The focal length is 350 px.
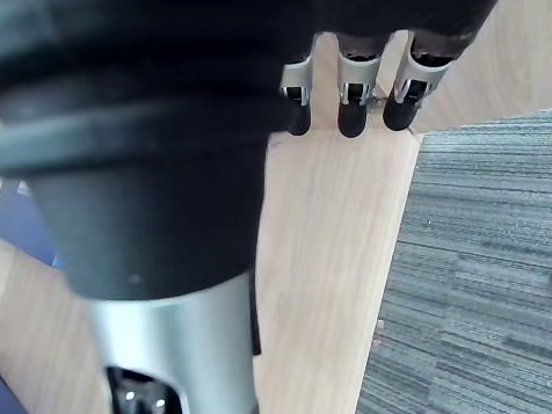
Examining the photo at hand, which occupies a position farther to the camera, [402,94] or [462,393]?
[462,393]

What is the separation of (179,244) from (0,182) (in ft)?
1.820

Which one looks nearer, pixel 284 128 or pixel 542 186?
pixel 284 128

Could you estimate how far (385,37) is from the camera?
120mm

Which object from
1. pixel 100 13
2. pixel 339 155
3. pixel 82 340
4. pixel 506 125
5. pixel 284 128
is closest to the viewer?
pixel 100 13

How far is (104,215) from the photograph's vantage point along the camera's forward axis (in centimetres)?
5.4

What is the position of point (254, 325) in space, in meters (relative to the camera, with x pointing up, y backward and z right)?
(-0.025, -0.074, -0.004)

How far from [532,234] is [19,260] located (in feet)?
2.457

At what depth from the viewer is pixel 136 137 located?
0.160 ft

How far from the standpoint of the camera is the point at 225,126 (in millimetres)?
52

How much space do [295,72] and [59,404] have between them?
0.424 meters

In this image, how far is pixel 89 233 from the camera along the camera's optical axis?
56 mm

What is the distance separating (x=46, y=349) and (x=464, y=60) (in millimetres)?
612

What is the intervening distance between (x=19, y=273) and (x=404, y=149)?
2.089ft

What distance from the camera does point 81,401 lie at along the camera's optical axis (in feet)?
1.178

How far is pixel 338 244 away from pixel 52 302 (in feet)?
1.466

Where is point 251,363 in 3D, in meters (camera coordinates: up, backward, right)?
(-0.032, -0.071, -0.005)

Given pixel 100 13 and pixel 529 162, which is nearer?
pixel 100 13

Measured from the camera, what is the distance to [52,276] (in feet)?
1.441

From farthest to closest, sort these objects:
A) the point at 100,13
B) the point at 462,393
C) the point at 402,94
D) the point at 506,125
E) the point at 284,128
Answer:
the point at 506,125
the point at 462,393
the point at 402,94
the point at 284,128
the point at 100,13

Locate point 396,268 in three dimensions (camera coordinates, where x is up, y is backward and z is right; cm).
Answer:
(-11.5, -63.7, 22.6)

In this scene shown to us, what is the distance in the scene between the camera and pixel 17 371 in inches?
17.13

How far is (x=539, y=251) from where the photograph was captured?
501 mm
